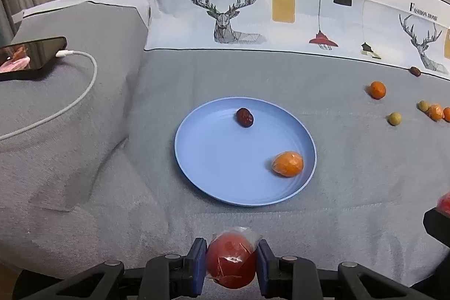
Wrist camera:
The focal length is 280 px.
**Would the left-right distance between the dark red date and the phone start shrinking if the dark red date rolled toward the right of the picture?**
No

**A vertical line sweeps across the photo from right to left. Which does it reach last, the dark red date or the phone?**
The phone

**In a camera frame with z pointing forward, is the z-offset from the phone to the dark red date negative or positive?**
Positive

